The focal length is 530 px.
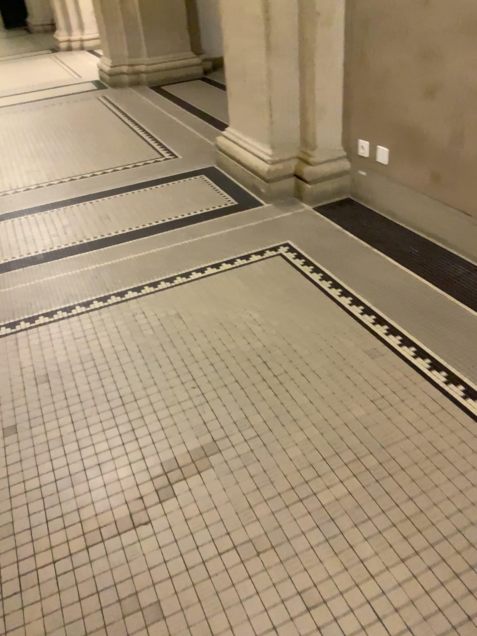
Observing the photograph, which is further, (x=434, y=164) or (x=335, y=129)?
(x=335, y=129)

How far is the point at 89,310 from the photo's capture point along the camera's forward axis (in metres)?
2.35

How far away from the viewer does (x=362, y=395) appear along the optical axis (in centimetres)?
177

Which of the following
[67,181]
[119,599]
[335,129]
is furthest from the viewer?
[67,181]

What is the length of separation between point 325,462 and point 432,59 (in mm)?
1775

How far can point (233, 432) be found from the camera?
1.68m

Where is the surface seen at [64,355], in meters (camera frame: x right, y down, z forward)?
(-0.68, 0.17, 2.09)

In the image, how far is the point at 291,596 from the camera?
1.24 m

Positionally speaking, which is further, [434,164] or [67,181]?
[67,181]

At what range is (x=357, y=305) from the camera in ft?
7.20

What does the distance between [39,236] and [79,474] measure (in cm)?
186

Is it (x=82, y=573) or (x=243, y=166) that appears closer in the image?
(x=82, y=573)

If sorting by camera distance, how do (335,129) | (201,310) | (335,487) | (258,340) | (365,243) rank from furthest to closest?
1. (335,129)
2. (365,243)
3. (201,310)
4. (258,340)
5. (335,487)

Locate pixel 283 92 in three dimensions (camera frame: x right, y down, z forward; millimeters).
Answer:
(255, -1222, 2953)

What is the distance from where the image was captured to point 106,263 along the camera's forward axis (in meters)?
2.71

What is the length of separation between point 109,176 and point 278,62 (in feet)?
5.00

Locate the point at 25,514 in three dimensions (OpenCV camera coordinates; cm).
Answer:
(-60, 57, 149)

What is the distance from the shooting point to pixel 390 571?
1.27 metres

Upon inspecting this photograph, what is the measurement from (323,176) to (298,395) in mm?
1653

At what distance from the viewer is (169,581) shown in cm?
130

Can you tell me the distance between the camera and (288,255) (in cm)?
260

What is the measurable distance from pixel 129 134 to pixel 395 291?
3.30 meters

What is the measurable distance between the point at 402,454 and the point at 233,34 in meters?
2.54
